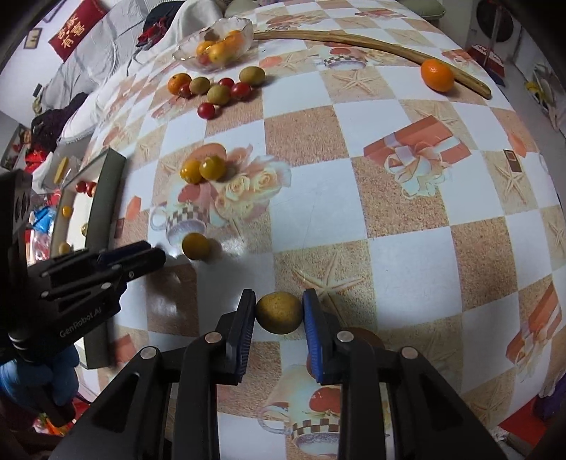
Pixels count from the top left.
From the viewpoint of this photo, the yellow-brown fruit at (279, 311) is 11 centimeters away.
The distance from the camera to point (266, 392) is 13 centimeters.
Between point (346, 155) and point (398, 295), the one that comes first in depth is point (398, 295).
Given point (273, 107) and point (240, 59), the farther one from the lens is point (240, 59).
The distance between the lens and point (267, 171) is 17 centimeters.
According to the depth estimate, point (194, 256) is 15 centimeters from the camera.
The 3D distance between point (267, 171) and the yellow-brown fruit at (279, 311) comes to 11 centimeters.
